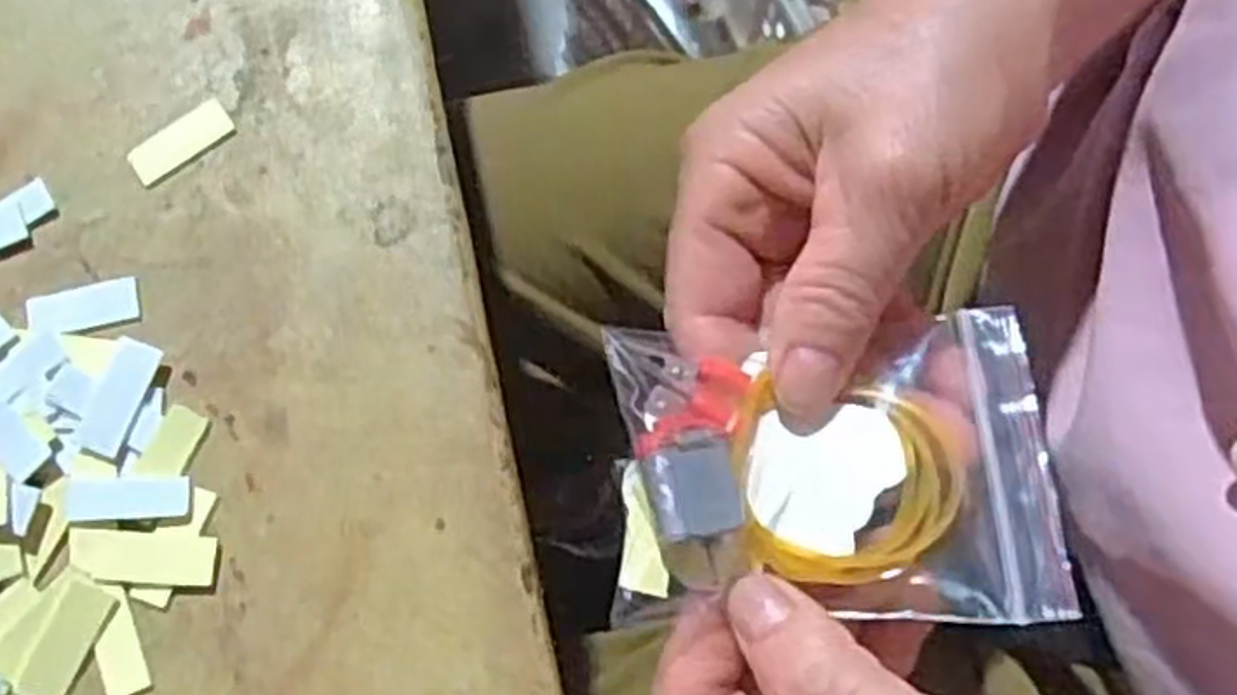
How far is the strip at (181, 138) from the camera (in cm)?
28.6
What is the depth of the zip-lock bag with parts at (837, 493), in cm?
24.9
